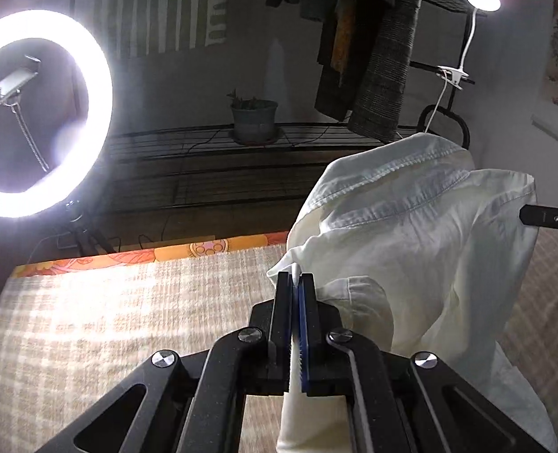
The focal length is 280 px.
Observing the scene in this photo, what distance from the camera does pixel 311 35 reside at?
965 millimetres

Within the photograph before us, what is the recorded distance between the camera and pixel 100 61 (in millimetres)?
204

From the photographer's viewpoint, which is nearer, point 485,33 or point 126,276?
point 126,276

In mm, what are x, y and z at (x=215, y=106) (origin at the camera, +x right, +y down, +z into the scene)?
(-275, -508, 1080)

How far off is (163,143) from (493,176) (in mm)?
938

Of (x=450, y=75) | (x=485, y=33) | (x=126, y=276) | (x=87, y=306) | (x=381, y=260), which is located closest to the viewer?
(x=381, y=260)

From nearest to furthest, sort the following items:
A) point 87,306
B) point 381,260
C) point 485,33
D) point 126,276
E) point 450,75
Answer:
1. point 381,260
2. point 87,306
3. point 126,276
4. point 450,75
5. point 485,33

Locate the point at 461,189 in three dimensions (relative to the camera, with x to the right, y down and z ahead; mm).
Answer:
(145, -28, 184)

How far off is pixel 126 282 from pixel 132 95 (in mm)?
981

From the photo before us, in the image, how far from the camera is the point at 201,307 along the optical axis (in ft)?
0.945

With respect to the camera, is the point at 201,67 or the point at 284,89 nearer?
the point at 201,67

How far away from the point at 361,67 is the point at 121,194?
0.927 m

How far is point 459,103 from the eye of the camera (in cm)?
117.2

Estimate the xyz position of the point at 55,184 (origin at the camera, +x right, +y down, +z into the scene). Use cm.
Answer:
(-26.7, -4.5, 24.6)

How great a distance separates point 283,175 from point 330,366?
41.40 inches

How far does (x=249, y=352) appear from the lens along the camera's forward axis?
75mm

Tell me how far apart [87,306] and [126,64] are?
102.4cm

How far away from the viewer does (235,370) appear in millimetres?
65

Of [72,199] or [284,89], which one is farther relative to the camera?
[284,89]

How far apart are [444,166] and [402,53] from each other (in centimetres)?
53.6

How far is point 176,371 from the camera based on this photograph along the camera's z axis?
66mm

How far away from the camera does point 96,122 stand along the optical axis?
24.7cm

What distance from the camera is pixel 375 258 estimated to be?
0.500ft
